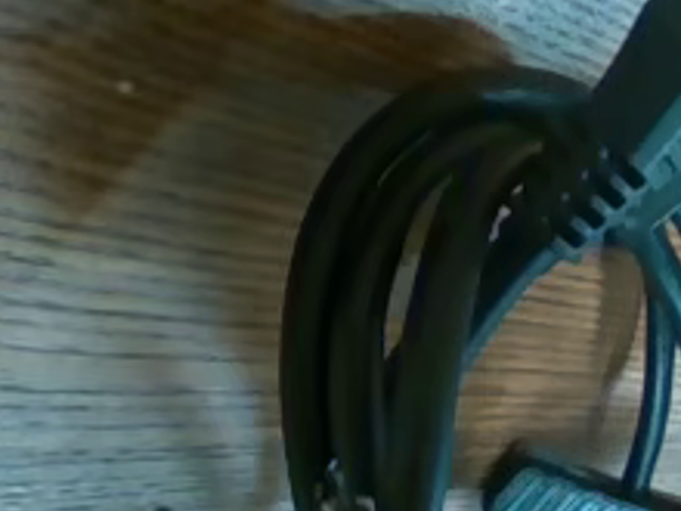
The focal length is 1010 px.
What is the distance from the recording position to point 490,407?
191 mm

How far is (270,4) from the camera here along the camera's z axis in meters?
0.112

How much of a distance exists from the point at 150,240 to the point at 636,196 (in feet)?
0.186

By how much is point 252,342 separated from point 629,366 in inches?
4.16

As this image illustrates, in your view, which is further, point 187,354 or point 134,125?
point 187,354

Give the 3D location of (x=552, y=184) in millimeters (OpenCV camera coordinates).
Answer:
(23, -8, 110)

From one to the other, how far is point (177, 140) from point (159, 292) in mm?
21

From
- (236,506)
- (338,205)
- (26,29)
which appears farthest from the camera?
(236,506)

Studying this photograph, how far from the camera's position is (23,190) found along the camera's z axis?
108mm

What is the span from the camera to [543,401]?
0.202 metres

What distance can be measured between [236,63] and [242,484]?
0.074 m

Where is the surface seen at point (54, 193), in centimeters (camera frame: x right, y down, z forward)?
(-3.1, -0.7, 11.1)

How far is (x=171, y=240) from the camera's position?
0.406ft

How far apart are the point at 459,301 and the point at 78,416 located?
2.18 inches

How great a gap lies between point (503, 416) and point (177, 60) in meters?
0.113

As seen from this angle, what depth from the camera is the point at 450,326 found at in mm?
103

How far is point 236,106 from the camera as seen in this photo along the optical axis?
118 mm

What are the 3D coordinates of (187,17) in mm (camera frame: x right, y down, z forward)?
(-16, -25, 107)

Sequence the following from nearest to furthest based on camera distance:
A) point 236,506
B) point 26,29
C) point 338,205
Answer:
point 26,29
point 338,205
point 236,506

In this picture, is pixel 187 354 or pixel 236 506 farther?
pixel 236 506

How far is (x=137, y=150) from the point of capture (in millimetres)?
113

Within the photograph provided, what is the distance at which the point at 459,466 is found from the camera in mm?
197
